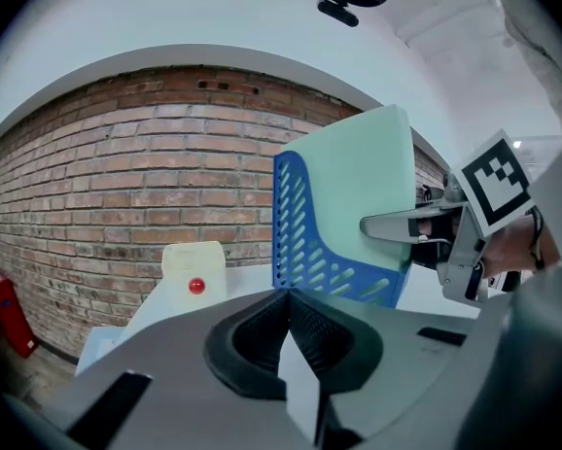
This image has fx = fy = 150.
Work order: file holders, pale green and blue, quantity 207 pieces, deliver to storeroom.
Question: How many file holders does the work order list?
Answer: 207 pieces

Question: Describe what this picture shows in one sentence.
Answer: A wide-angle view from a gripper shows a second gripper with a black-and-white marker holding a pale green and blue holder over a white table, in front of a brick wall.

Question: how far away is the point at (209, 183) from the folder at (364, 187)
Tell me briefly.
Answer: 0.420 m

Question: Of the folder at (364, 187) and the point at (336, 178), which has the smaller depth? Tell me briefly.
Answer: The folder at (364, 187) is closest.

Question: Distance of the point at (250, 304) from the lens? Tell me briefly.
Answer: It's about 0.085 m away.

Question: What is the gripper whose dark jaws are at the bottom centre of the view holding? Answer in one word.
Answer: Nothing

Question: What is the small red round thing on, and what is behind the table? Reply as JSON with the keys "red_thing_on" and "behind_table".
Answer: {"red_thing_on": "a cream-coloured panel", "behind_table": "a brick wall"}

